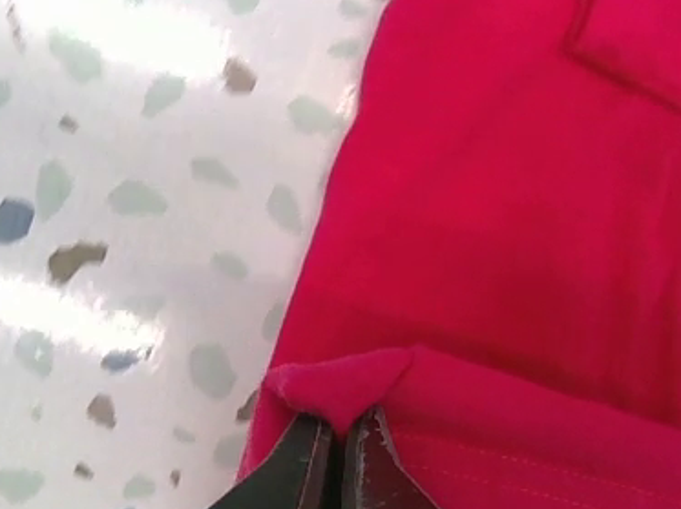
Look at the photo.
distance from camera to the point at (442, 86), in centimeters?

Roughly 21.0 cm from the viewpoint.

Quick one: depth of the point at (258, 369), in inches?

It's roughly 9.0 in from the lens.

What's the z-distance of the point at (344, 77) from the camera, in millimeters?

217 mm.

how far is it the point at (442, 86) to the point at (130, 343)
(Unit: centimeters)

approx 12.4 cm

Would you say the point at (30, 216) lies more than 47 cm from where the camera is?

Nope

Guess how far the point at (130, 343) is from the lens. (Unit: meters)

Maybe 0.227 m.

